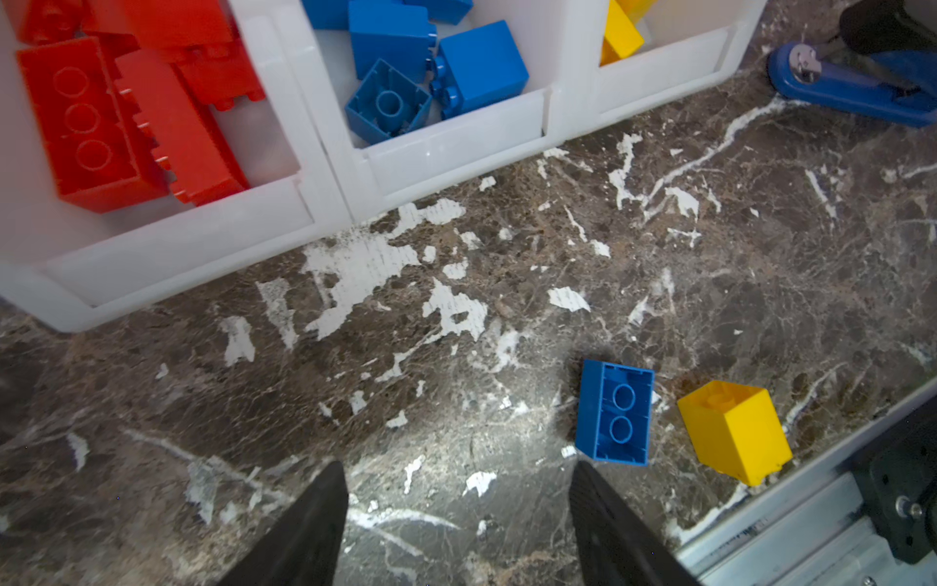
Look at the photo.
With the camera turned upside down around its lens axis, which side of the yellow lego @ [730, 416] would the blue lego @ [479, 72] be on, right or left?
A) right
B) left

A) right

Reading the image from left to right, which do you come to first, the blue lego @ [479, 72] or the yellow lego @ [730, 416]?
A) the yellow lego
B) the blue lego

B) the blue lego

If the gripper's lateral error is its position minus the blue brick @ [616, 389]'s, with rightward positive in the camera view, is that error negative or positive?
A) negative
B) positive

A) negative

